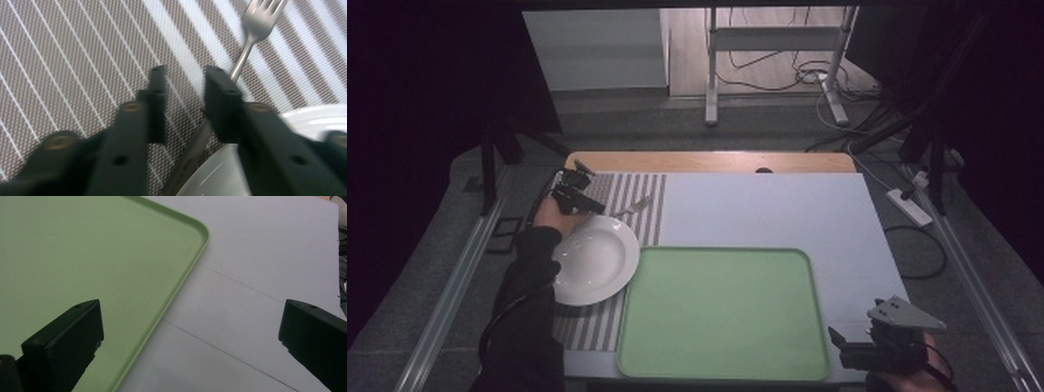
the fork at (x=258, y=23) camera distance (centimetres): 12.9
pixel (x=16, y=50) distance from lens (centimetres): 11.0
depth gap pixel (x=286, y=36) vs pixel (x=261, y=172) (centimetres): 6.9
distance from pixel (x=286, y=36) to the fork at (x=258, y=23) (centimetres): 2.2
